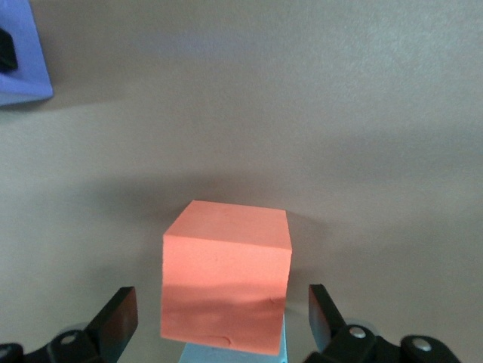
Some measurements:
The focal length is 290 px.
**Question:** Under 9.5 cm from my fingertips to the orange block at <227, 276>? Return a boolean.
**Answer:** True

